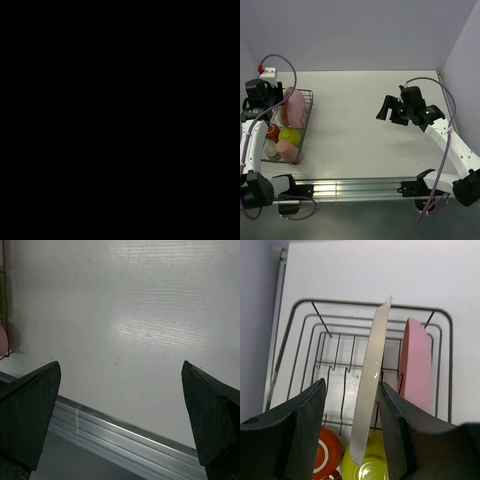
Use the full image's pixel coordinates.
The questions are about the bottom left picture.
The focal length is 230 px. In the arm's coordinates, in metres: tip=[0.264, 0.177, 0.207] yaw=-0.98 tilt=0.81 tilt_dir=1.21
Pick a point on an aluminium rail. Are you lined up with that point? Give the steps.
Aluminium rail: pixel (129, 436)
Going straight down, the gripper lands at: (201, 322)
Offset right in the image ≈ -0.112 m
Offset up in the image ≈ -0.225 m
Image right, in the arm's axes = (cos(yaw), sin(yaw)) = (cos(-0.98), sin(-0.98)) = (0.557, -0.830)
Image up, in the arm's axes = (-sin(yaw), cos(yaw)) = (0.830, 0.557)
Move = offset right × image right + offset up × image up = -0.112 × (0.557, -0.830) + (-0.225) × (0.830, 0.557) = (-0.249, -0.032) m
Goal = tip + move = (0.264, 0.177) + (-0.249, -0.032) = (0.015, 0.145) m
Distance to move = √((-0.249)² + (-0.032)²) = 0.251 m
Lined up (within 0.02 m)? 0.251 ≥ 0.02, so no
